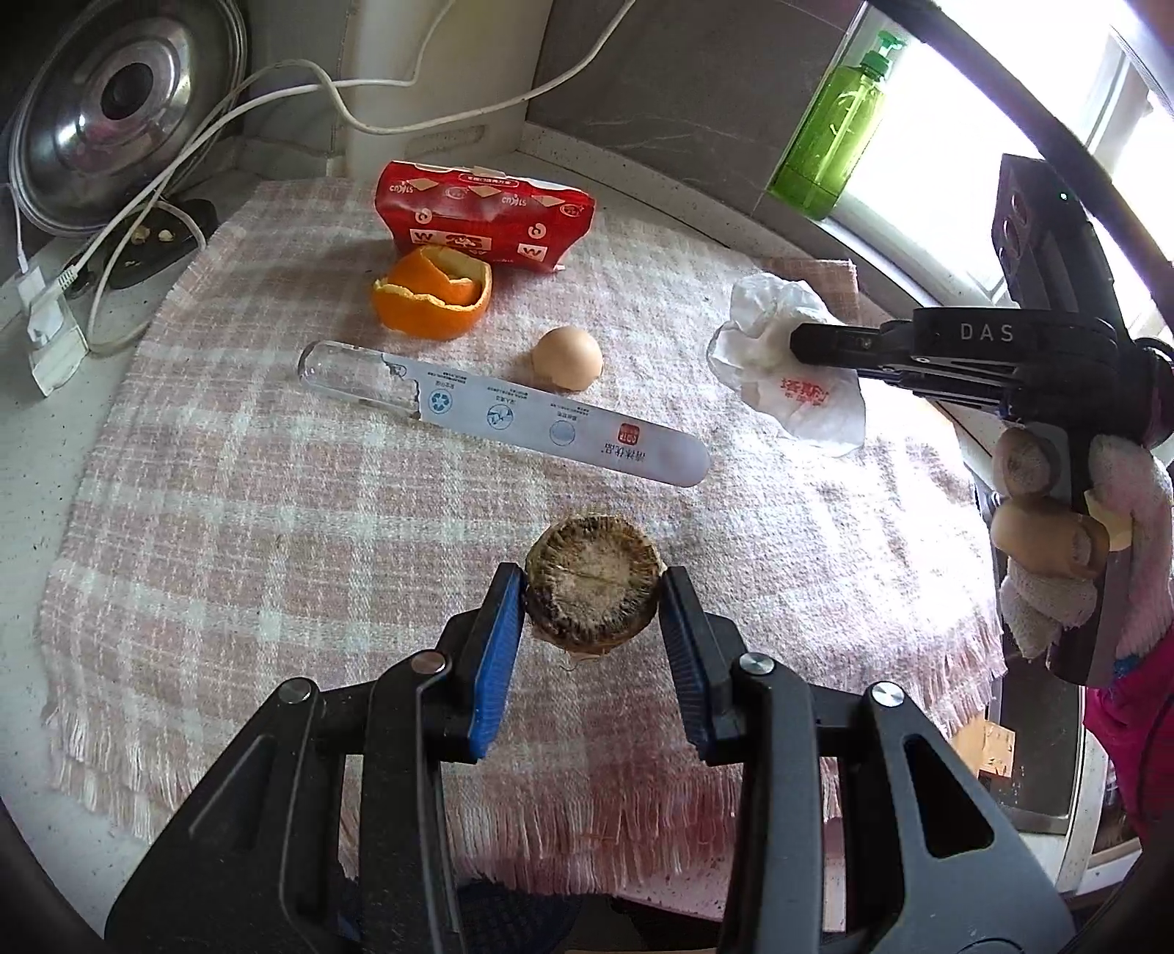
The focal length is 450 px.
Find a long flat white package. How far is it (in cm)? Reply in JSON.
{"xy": [514, 423], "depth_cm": 21.8}
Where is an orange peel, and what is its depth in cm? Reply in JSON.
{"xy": [434, 294], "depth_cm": 23.2}
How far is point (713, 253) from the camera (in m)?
0.437
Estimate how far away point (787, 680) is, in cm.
7.0
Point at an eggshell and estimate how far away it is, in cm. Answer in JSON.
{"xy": [567, 357], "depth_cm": 24.4}
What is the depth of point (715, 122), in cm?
39.8
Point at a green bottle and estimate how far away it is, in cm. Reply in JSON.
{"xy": [841, 133], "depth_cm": 37.2}
